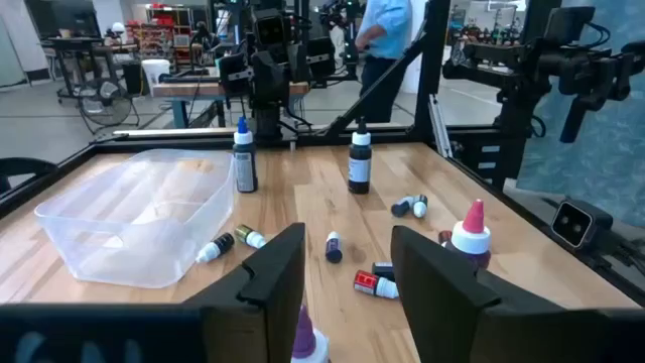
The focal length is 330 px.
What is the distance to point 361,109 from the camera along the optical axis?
2.545ft

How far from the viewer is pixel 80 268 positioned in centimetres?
35.5

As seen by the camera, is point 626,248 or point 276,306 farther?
point 626,248

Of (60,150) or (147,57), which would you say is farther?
(147,57)

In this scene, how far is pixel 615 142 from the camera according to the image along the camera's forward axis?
7.164 feet

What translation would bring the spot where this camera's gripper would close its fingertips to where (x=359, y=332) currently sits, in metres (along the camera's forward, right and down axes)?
(0.190, 0.022, 0.117)

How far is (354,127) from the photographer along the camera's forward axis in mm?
838

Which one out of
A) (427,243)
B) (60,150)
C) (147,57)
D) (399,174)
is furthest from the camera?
(147,57)

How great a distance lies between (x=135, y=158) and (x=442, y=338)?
0.759 metres

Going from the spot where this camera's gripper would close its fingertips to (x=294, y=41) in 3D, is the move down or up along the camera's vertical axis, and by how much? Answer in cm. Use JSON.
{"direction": "up", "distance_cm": 26.9}

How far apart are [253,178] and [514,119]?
0.699 metres

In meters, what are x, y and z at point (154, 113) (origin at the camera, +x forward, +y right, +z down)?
(4.145, -2.173, -0.909)

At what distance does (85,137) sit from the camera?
133.68 inches

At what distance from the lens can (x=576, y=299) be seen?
1.098ft

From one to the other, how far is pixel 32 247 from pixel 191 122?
73.98 inches

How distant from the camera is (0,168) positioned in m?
0.552

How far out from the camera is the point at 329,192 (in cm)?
56.7

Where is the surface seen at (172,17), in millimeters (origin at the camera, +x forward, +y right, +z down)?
(4163, -1956, -2149)

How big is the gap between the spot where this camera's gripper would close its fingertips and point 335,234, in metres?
0.308

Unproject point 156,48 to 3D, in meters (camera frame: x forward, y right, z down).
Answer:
(4.220, -2.192, -1.769)

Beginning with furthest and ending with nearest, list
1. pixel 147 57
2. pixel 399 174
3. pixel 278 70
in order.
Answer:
pixel 147 57 → pixel 399 174 → pixel 278 70

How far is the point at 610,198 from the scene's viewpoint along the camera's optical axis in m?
2.278

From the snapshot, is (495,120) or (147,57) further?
(147,57)

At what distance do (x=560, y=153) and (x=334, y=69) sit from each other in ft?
8.838

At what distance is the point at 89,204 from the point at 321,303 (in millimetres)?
431

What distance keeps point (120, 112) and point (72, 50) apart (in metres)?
0.934

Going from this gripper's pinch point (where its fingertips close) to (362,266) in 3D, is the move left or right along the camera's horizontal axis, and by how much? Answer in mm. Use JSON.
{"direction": "right", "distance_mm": 34}
